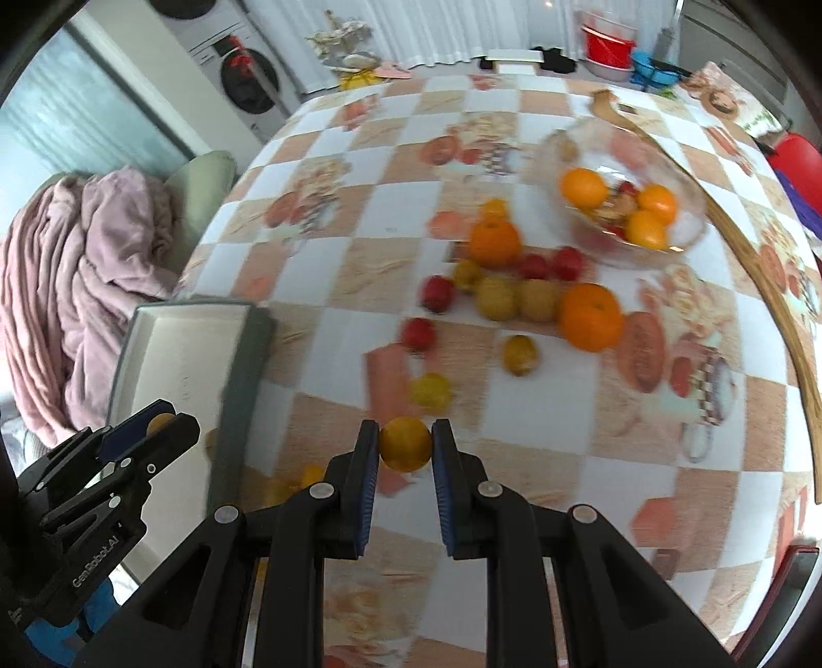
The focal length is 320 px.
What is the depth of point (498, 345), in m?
0.182
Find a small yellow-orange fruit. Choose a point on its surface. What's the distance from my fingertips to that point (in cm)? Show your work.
Where the fingertips would meet: at (405, 438), depth ≈ 12.9 cm
Small yellow-orange fruit: at (405, 443), depth ≈ 11.5 cm
Forward = object depth − fingertip depth = 11.5 − 12.9 = -1.4 cm
Right of the fingertips ≈ 0.0 cm
Down from the fingertips ≈ -0.2 cm
Total distance = √(forward² + right² + down²) = √((-1.4)² + 0.0² + (-0.2)²) = 1.4 cm
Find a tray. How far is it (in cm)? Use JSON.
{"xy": [170, 355], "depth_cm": 26.5}
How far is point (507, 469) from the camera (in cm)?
15.6
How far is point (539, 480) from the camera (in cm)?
14.9
